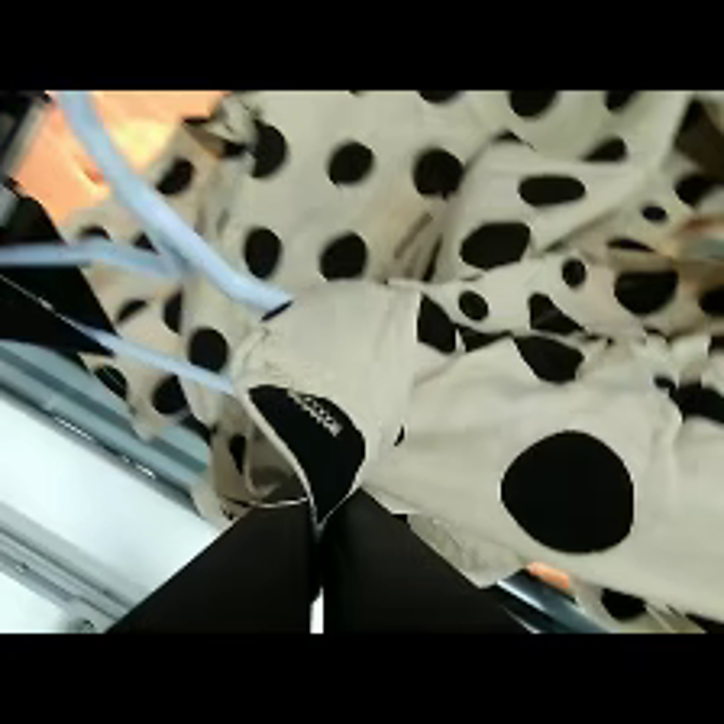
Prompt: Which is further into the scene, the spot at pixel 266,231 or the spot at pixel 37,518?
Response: The spot at pixel 37,518.

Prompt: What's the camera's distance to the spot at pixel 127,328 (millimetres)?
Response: 480 millimetres.

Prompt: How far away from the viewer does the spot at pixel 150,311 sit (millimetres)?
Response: 479 millimetres.

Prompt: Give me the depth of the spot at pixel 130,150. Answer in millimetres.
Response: 464 millimetres.

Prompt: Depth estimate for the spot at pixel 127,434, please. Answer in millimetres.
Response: 508 millimetres.

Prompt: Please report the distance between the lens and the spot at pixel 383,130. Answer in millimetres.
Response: 429 millimetres.

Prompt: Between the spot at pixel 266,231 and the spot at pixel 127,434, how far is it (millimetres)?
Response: 173 millimetres.

